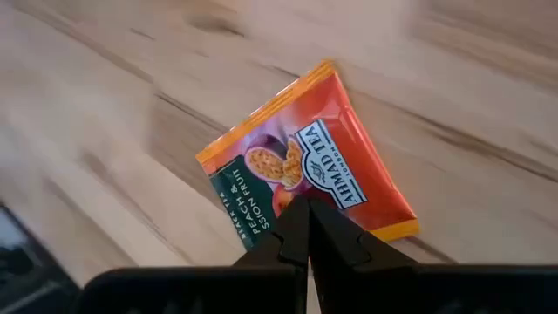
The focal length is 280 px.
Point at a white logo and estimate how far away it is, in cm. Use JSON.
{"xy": [328, 174], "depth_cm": 10.3}
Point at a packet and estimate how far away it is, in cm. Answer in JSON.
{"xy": [299, 151], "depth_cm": 10.7}
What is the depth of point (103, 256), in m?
0.222
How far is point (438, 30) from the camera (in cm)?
8.1
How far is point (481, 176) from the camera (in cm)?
8.5
